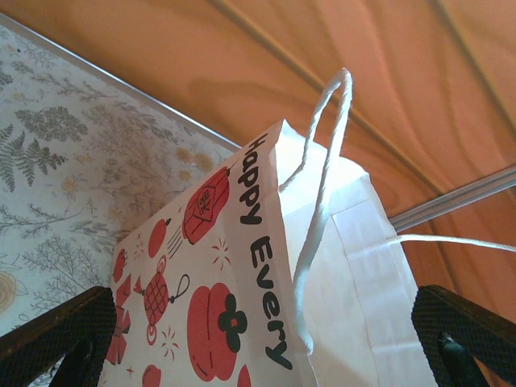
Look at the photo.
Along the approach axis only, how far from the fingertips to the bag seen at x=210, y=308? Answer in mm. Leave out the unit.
70
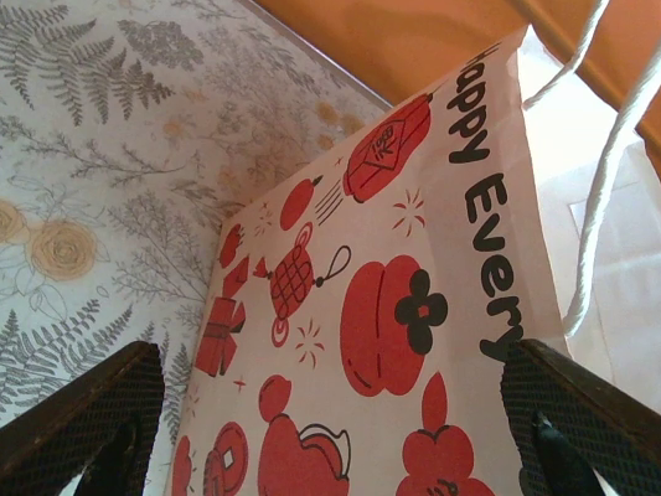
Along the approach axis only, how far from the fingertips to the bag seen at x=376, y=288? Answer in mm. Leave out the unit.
92
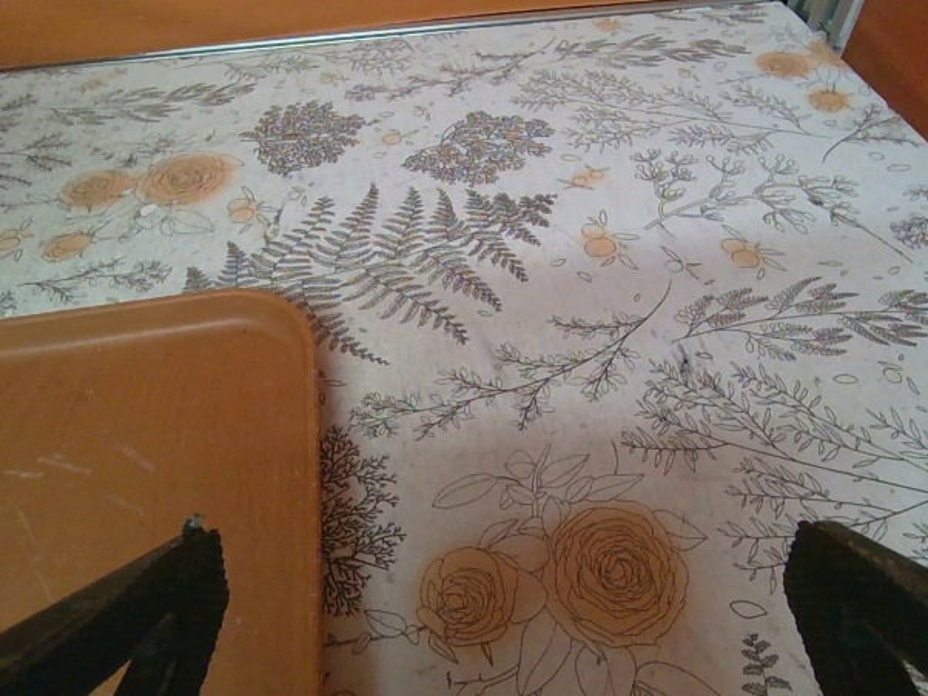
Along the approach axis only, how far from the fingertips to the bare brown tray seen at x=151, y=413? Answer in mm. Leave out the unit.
93
